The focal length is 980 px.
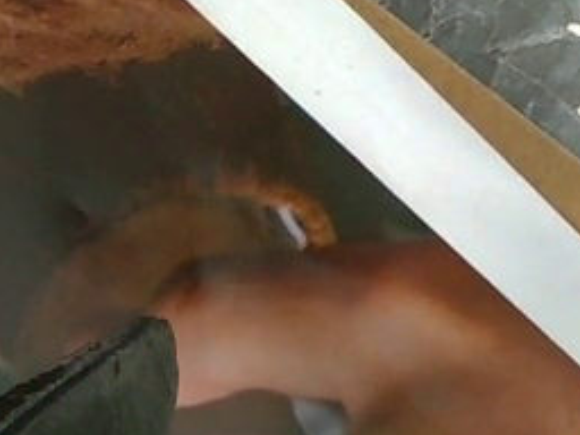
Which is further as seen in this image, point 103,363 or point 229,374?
point 229,374

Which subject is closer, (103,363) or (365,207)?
(103,363)

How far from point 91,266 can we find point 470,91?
0.07m

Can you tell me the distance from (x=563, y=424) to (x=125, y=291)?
0.255ft

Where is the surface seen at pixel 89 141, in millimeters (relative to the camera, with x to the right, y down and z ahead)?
(-30, -12, 159)

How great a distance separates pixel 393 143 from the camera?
0.502ft

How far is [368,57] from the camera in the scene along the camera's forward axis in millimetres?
149

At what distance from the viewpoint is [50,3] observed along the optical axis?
152 millimetres

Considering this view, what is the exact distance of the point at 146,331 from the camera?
141 mm

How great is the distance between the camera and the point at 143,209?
0.532 ft

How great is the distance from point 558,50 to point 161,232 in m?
0.07

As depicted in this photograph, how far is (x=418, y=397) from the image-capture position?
16.8 cm

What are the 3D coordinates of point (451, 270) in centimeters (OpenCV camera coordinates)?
(2.7, 0.9, 15.9)

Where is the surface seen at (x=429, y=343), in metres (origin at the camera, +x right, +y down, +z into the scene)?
(0.024, 0.021, 0.165)

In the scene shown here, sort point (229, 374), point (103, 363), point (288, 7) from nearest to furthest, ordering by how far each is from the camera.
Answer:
point (103, 363), point (288, 7), point (229, 374)

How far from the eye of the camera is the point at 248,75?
0.15 metres

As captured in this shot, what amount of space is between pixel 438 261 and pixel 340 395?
30 mm

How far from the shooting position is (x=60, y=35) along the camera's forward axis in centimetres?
15.4

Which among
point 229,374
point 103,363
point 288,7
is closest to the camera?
point 103,363

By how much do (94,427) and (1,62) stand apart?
6.3cm

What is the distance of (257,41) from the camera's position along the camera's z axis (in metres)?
0.15

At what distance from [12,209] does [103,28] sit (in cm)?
3.4
